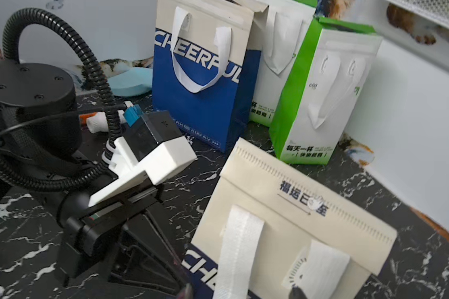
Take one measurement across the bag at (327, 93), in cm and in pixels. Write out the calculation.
Real size ~ 13.4 cm
Edge pixels: (288, 77), (354, 105)
Size in the image = sqrt((354 - 288)**2 + (105 - 77)**2) = 72 px
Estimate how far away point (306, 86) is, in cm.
47.3
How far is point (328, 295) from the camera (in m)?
0.18
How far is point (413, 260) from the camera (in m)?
0.48
